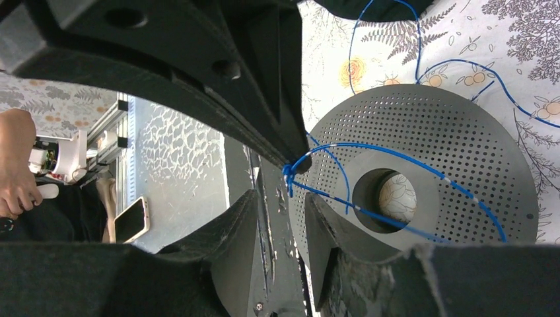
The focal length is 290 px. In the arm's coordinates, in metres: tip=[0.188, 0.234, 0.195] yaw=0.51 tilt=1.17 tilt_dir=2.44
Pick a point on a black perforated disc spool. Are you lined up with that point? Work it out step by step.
Black perforated disc spool: at (415, 119)
Where the gripper would land, going straight down: (400, 203)
Gap right in the picture ≈ 0.037 m
Gap up in the picture ≈ 0.066 m
Picture right, in the arm's axes = (cos(yaw), sin(yaw)) = (cos(0.51), sin(0.51)) = (0.873, 0.488)
Picture up, in the arm's axes = (-sin(yaw), cos(yaw)) = (-0.488, 0.873)
Move = gap right × picture right + gap up × picture up = 0.037 × (0.873, 0.488) + 0.066 × (-0.488, 0.873) = (0.000, 0.076) m
New position = tip + move = (0.188, 0.234) + (0.000, 0.076) = (0.188, 0.310) m
Length of the move = √(0.000² + 0.076²) = 0.076 m
Lined up (within 0.02 m)? 0.076 ≥ 0.02, so no
